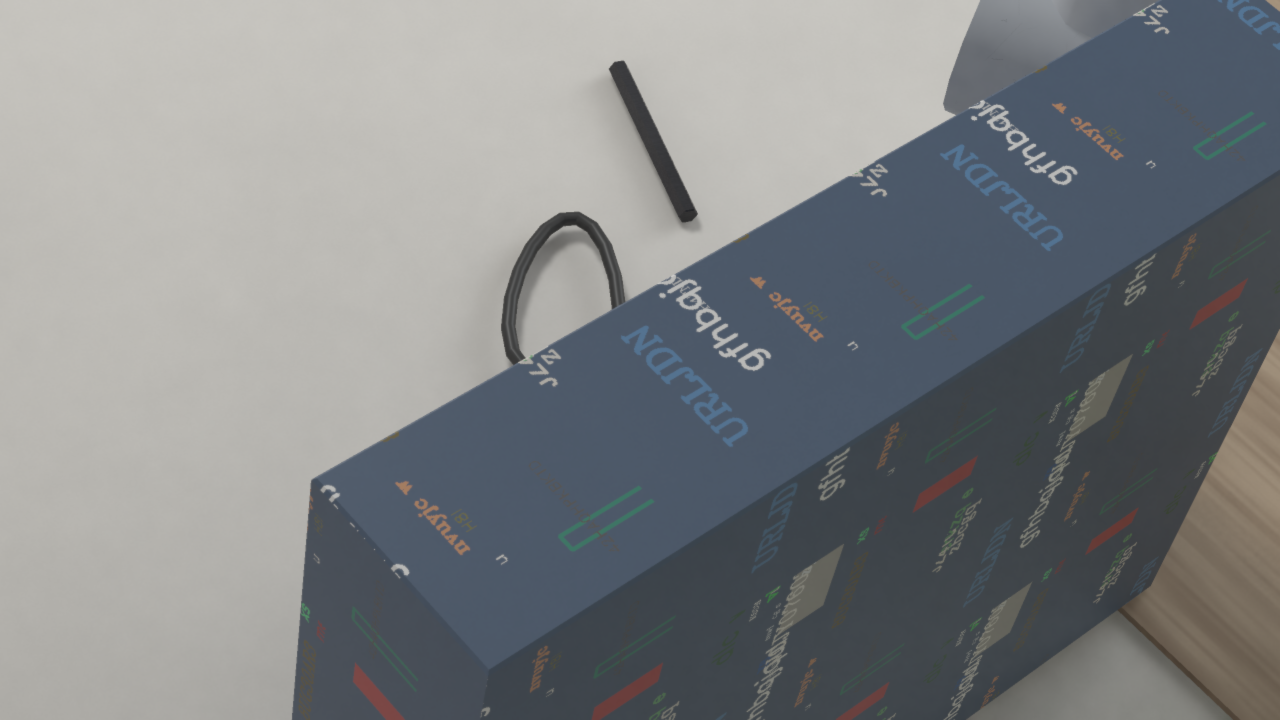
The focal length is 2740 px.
distance camera to point x=989, y=83: 75.7 cm.
distance camera to point x=593, y=220: 88.7 cm.
distance camera to point x=219, y=140: 89.5 cm.
distance camera to point x=821, y=200: 62.0 cm.
